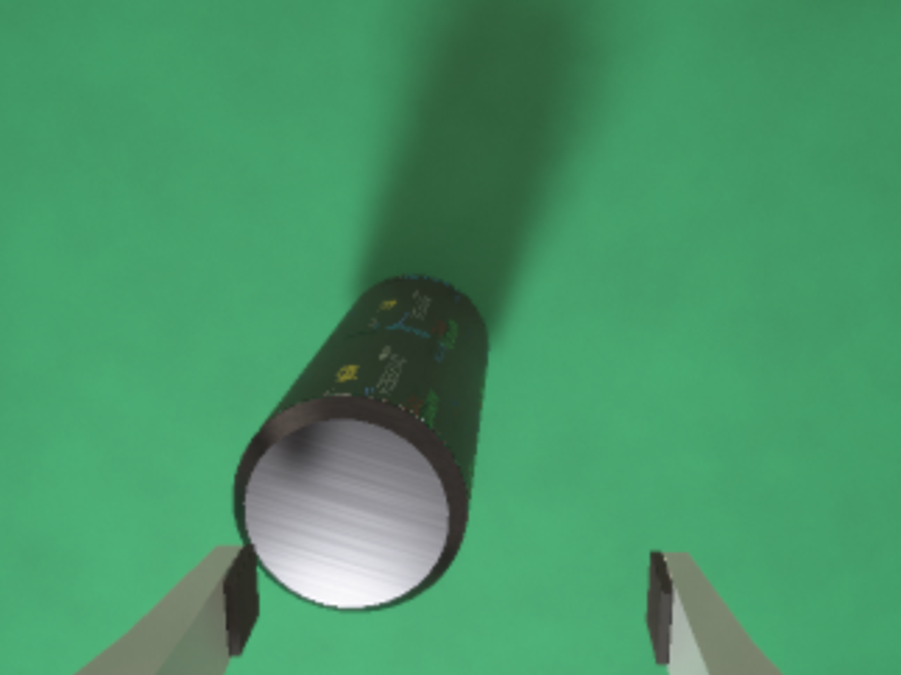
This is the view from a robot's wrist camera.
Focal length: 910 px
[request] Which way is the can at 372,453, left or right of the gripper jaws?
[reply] Left.
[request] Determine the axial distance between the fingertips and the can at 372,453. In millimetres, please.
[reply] 23 millimeters.
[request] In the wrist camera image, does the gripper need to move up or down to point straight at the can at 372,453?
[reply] Up.
